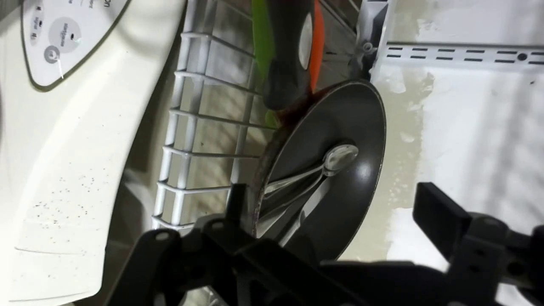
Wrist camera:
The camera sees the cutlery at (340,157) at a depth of 33 cm.
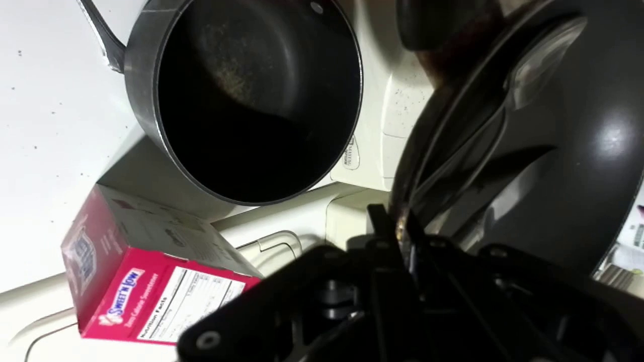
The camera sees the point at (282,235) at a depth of 49 cm.
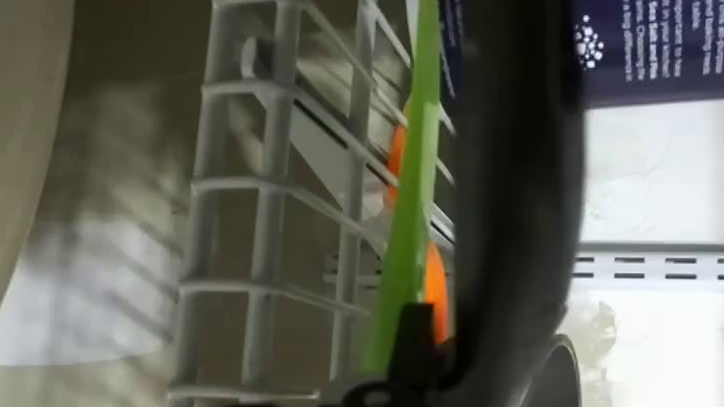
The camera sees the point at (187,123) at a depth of 61 cm.
